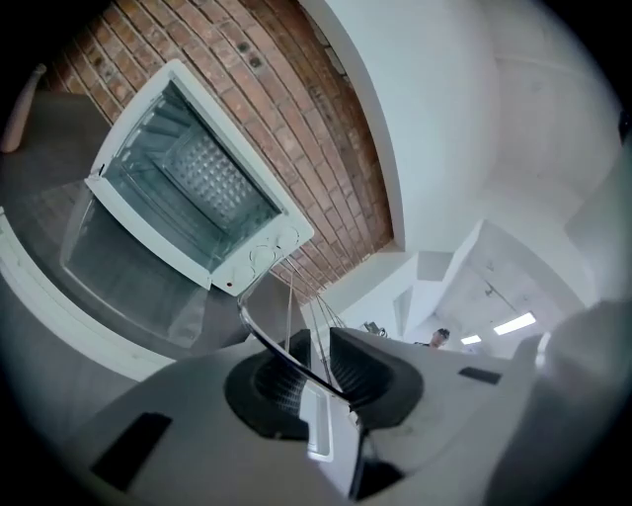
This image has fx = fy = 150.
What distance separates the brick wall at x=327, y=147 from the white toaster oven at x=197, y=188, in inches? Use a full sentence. Between the brick wall at x=327, y=147 and the white toaster oven at x=197, y=188, the distance is 18.0 in.
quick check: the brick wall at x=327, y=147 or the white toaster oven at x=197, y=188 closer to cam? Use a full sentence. In the comparison between the brick wall at x=327, y=147 and the white toaster oven at x=197, y=188, the closer to the camera is the white toaster oven.
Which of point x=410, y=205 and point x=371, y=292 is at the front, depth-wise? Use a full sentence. Comparing point x=410, y=205 and point x=371, y=292, the smaller distance from the camera belongs to point x=410, y=205.
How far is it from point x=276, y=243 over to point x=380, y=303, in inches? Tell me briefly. From point x=276, y=243 to point x=380, y=303 it is 38.4 in.
